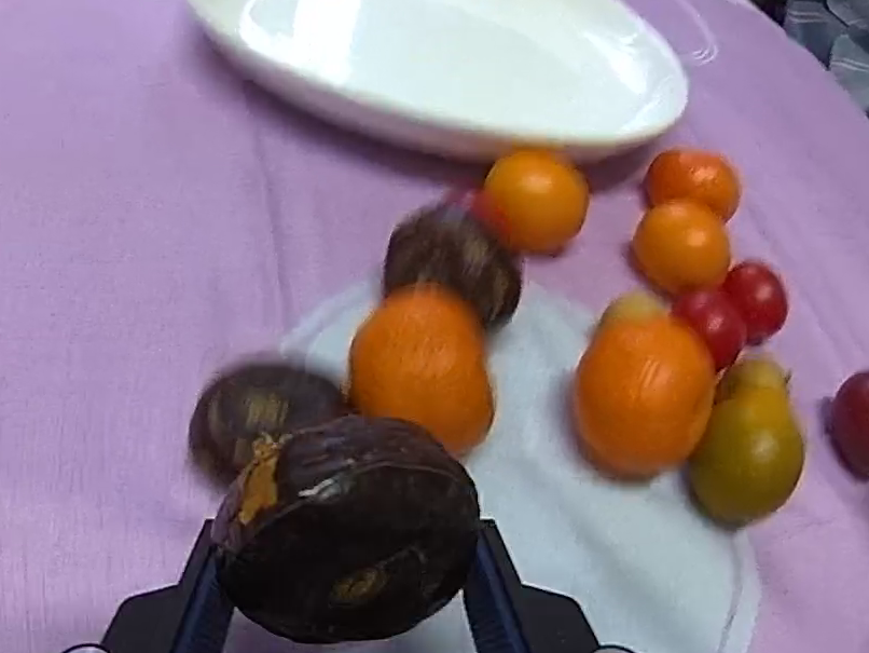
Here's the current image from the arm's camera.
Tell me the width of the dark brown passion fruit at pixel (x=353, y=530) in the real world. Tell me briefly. It measures about 4.2cm.
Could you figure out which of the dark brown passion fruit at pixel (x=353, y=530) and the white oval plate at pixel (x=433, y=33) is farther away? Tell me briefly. The white oval plate is more distant.
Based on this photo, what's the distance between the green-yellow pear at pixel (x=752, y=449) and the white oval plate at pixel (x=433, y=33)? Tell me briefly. I get 25.9cm.
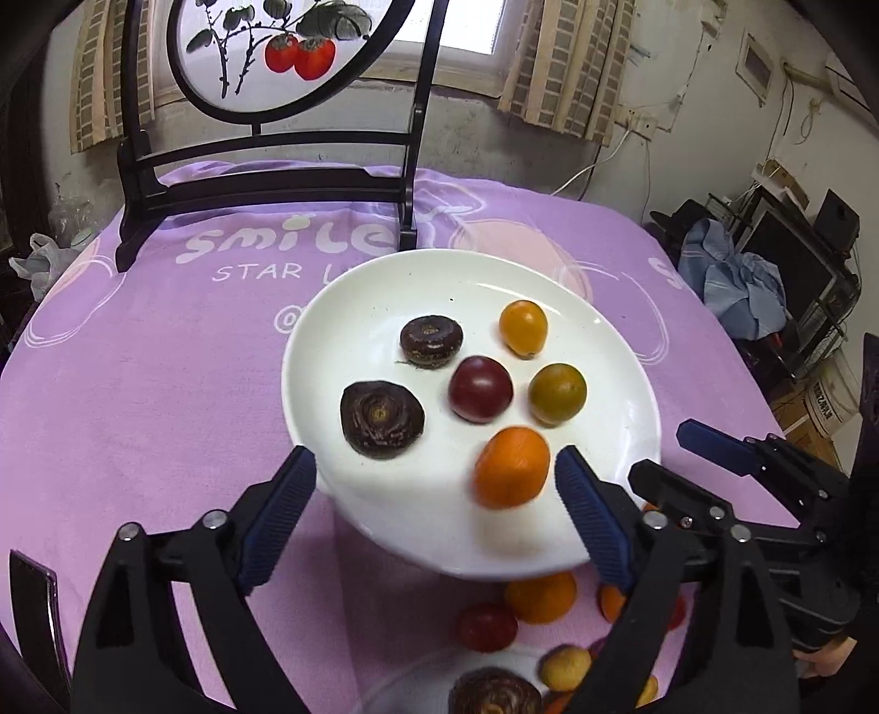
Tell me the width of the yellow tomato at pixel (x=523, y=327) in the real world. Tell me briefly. It measures about 3.6cm.
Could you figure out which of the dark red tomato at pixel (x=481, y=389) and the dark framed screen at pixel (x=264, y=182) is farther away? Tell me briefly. The dark framed screen is more distant.
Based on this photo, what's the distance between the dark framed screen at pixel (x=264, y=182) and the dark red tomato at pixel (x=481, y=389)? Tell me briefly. I get 32.5cm.
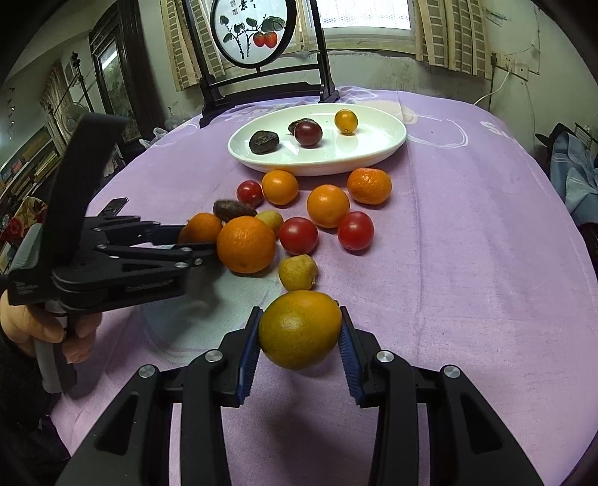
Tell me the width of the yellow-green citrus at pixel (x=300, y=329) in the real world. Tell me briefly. It measures about 3.6cm.
